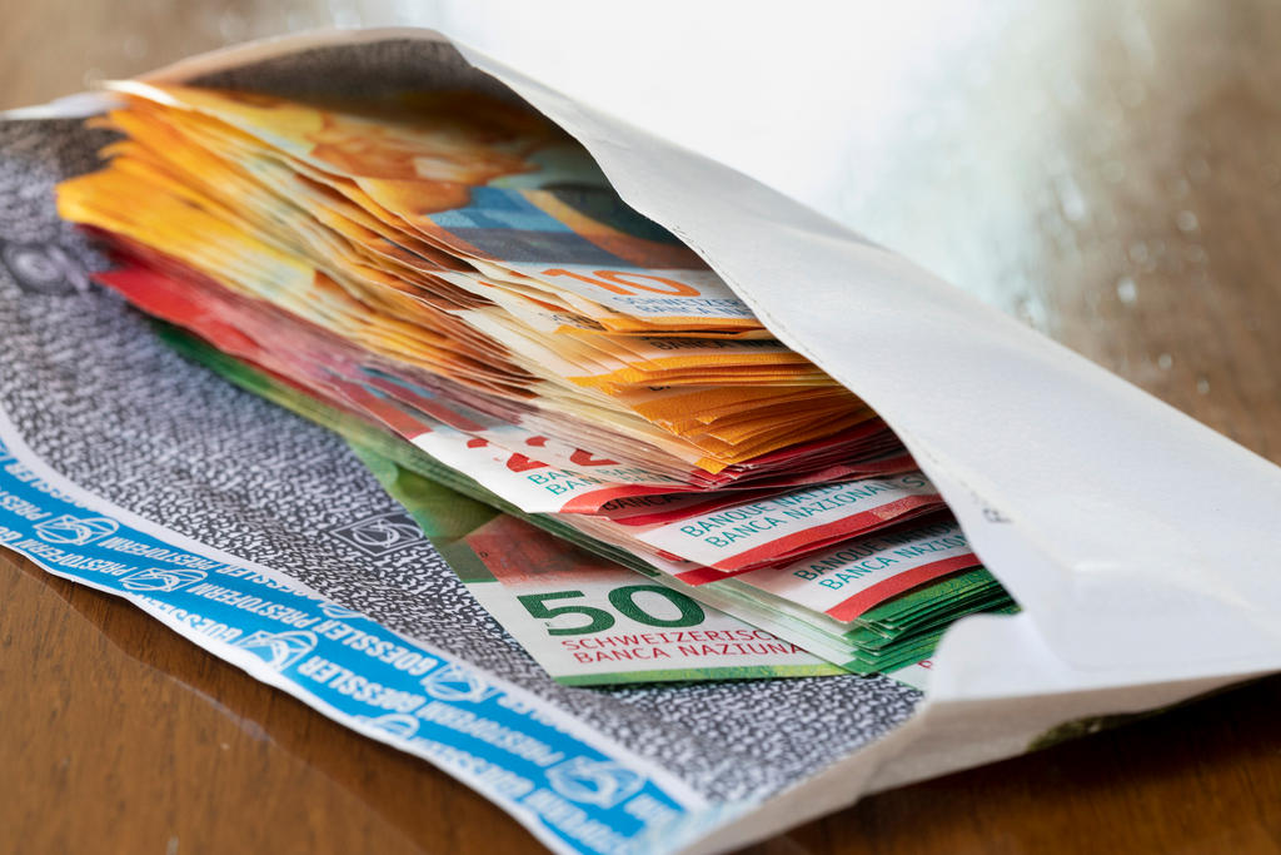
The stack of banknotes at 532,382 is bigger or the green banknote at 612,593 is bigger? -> Comparing the real dimensions of the stack of banknotes at 532,382 and the green banknote at 612,593, the bigger is the stack of banknotes.
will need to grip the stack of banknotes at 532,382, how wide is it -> The stack of banknotes at 532,382 has a width of 0.061 m.
